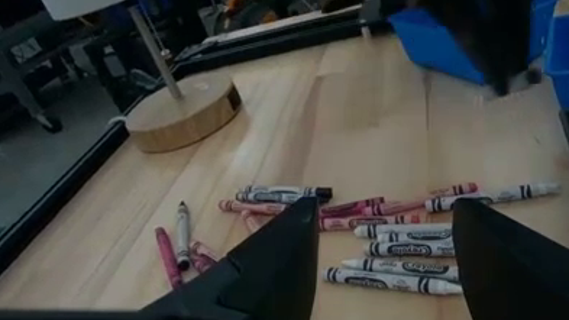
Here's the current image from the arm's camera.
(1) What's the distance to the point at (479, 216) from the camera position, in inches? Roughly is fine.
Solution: It's roughly 4 inches from the lens.
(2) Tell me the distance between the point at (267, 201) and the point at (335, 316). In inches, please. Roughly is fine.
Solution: Estimated: 5 inches.
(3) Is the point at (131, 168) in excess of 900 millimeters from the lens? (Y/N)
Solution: N
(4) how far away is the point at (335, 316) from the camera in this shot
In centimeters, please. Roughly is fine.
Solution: The point at (335, 316) sits about 28 centimeters away.
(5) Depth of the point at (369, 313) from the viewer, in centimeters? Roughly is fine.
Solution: Around 28 centimeters.
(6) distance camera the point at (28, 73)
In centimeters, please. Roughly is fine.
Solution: Roughly 335 centimeters.
